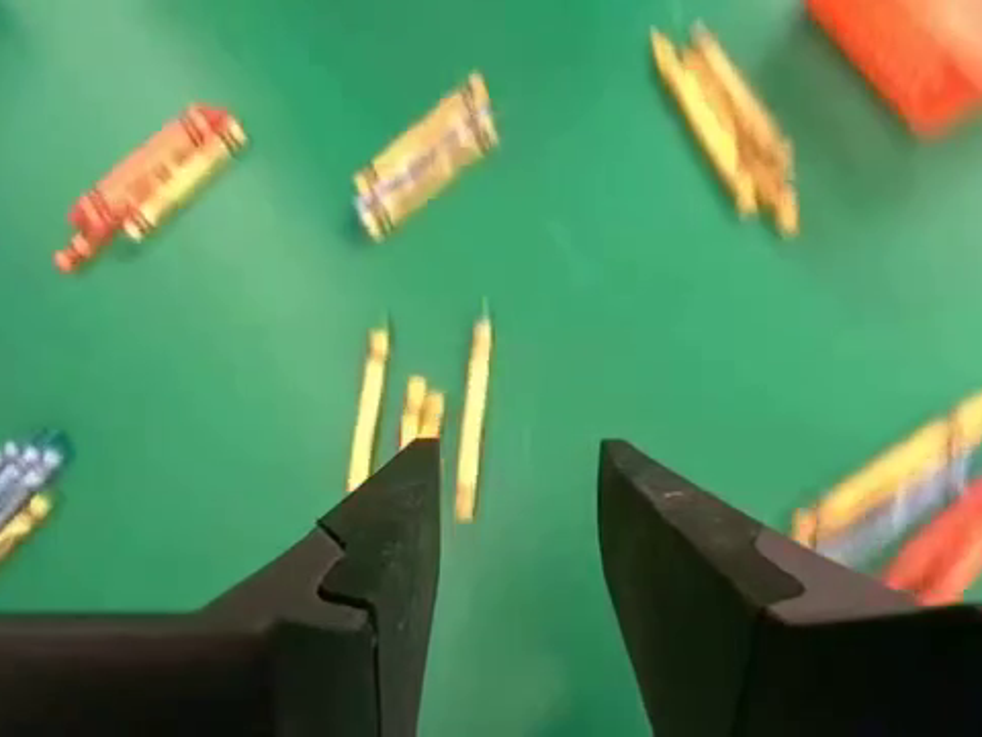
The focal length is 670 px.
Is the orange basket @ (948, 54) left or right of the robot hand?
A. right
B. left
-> A
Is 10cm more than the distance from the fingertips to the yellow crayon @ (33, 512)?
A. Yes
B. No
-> B
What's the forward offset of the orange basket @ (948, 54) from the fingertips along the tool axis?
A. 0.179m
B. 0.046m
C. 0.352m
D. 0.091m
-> A
